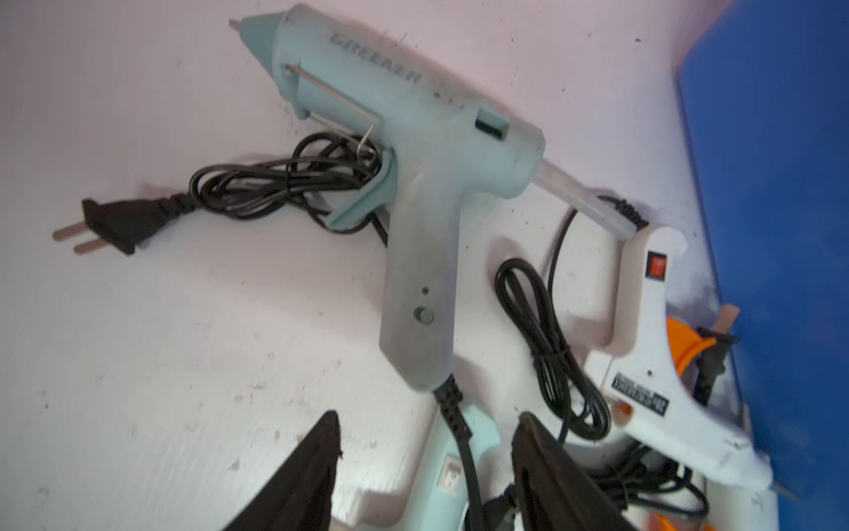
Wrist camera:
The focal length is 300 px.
### how far r the fingers from the teal gun located at column 427, row 137
Measure in mm. Number only.
113

